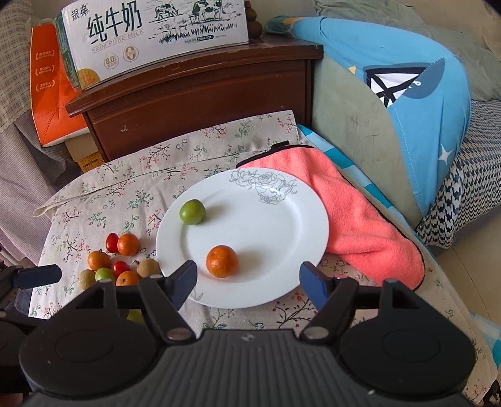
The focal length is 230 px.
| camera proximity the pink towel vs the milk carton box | The pink towel |
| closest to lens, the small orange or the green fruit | The small orange |
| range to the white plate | 11 inches |
